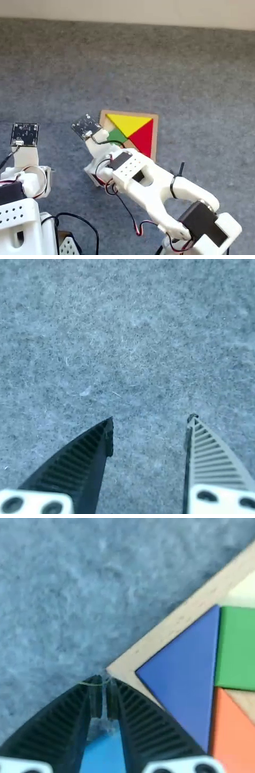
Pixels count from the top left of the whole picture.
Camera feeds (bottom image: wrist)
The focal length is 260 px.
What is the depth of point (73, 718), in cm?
9.7
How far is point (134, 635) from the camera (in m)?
0.123
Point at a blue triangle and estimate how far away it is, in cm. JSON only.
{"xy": [184, 670], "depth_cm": 11.4}
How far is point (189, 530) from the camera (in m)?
0.120
